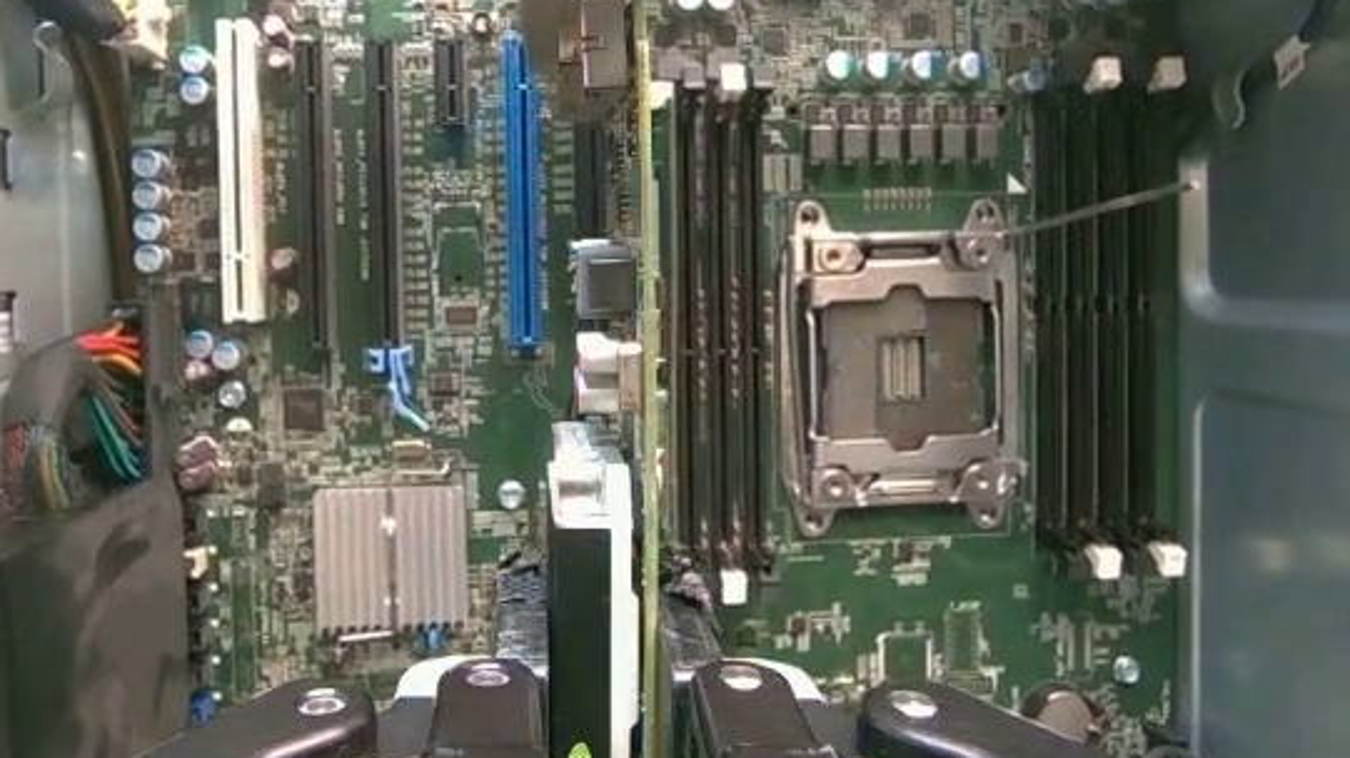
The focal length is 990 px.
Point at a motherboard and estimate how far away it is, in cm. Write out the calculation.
Position in the image: (919, 477)
Edge pixels: (185, 342), (1169, 290)
Apparent span = sqrt((1169 - 185)^2 + (342 - 290)^2) = 985 px
Physical span ≈ 30.3 cm
Distance from the camera = focal length * physical span / apparent span = 990 * 30.3 / 985 = 30.5 cm
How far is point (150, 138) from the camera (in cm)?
28.9
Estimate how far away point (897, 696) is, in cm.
10.2
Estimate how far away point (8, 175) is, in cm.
23.3
